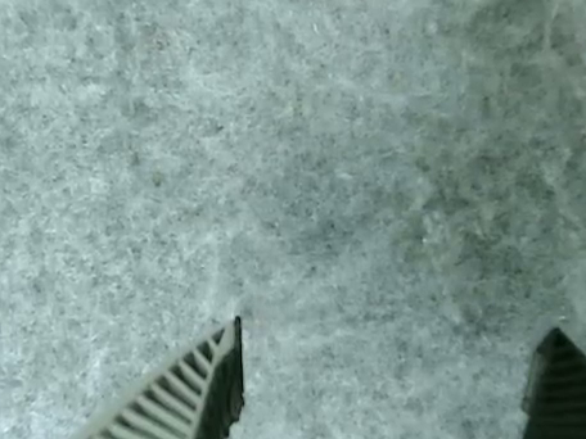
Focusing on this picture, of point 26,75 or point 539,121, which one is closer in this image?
point 539,121

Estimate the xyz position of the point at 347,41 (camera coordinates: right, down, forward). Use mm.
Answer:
(14, -45, 150)

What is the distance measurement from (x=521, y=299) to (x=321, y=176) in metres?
0.059

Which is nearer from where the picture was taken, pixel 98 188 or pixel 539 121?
pixel 539 121

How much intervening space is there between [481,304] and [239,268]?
0.064 m

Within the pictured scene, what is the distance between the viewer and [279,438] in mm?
156

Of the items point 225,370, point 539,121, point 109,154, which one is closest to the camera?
point 225,370

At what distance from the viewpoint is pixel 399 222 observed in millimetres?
148

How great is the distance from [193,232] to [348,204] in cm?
4.3

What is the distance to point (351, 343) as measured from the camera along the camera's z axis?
5.96 inches

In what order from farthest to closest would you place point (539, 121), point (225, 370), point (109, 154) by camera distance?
point (109, 154) > point (539, 121) > point (225, 370)

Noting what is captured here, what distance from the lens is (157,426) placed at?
3.73 inches

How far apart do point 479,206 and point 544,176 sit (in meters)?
0.017

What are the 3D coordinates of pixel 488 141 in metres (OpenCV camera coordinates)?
(0.048, -0.019, 0.144)

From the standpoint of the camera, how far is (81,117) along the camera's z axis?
0.163m

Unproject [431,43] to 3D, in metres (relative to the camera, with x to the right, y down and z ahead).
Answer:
(0.034, -0.044, 0.146)

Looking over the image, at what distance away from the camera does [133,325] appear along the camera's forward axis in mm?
163

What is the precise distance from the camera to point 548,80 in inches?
5.55

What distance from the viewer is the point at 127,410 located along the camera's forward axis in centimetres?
9.9

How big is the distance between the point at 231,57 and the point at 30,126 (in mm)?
61

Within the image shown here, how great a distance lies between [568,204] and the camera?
14.1 centimetres

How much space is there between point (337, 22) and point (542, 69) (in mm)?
52

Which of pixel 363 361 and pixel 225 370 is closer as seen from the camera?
pixel 225 370
